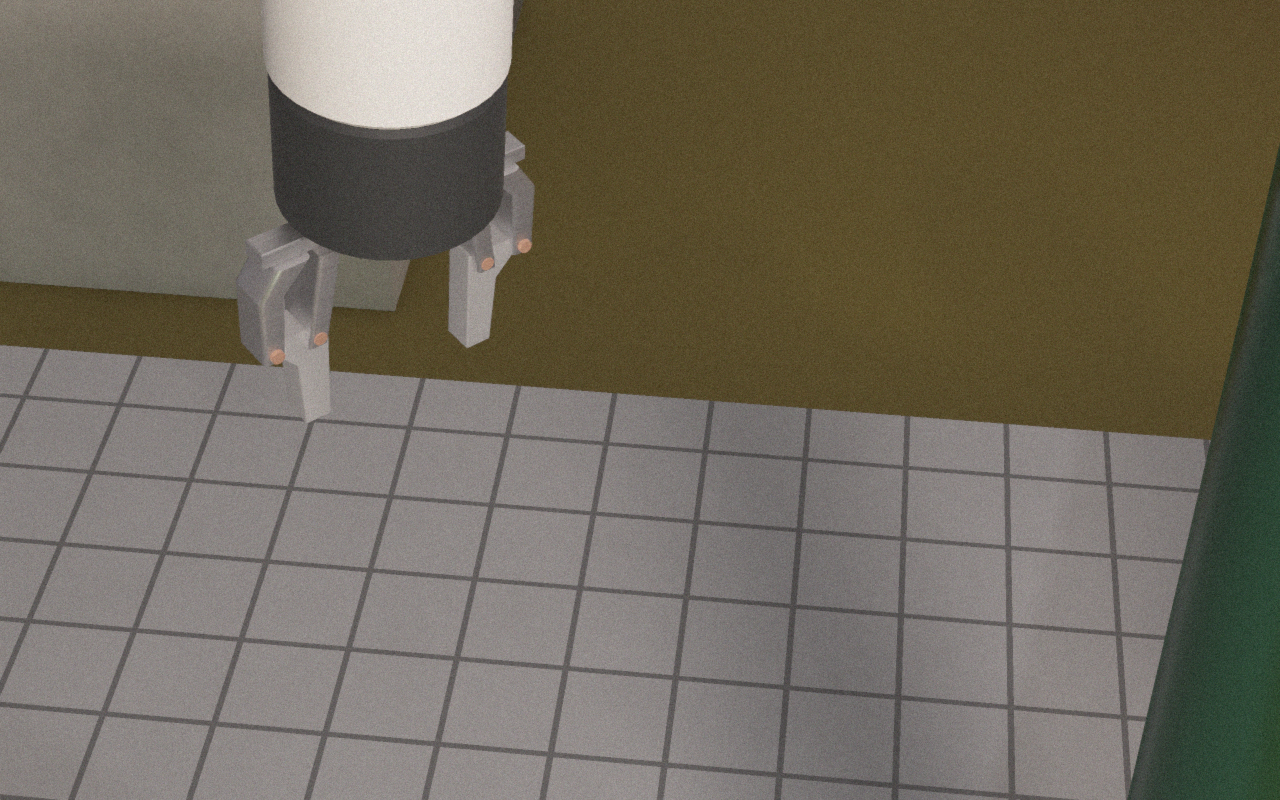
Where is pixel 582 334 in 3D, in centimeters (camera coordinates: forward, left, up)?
(202.1, 5.1, 5.9)

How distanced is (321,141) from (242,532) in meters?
0.33

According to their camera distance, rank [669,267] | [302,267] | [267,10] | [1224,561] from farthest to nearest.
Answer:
[669,267], [302,267], [267,10], [1224,561]

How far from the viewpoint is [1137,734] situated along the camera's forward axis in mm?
852

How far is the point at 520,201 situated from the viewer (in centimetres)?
71.0

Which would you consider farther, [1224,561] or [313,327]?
[313,327]

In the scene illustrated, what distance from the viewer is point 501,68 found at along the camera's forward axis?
633 mm

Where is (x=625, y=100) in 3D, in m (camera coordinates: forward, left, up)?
(2.295, 0.015, 0.304)

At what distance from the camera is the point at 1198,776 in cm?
40.1

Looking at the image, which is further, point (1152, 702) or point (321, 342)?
point (321, 342)

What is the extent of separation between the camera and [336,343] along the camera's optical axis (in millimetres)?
2010

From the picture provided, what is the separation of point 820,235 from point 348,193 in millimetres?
1517

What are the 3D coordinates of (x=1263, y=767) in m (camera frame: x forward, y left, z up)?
(0.389, -0.107, -0.063)

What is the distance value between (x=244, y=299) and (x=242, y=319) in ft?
0.03

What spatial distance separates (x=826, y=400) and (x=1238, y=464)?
159.6 cm

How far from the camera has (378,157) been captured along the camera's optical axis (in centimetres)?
62.8

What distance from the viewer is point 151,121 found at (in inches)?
75.80

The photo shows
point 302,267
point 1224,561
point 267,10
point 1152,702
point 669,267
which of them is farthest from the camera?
point 669,267

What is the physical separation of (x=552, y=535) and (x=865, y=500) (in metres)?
0.13

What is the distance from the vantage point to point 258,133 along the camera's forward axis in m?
1.92

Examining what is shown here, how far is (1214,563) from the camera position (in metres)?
0.38

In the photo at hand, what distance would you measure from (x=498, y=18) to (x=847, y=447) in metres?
0.39

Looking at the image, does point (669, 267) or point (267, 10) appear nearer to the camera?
point (267, 10)
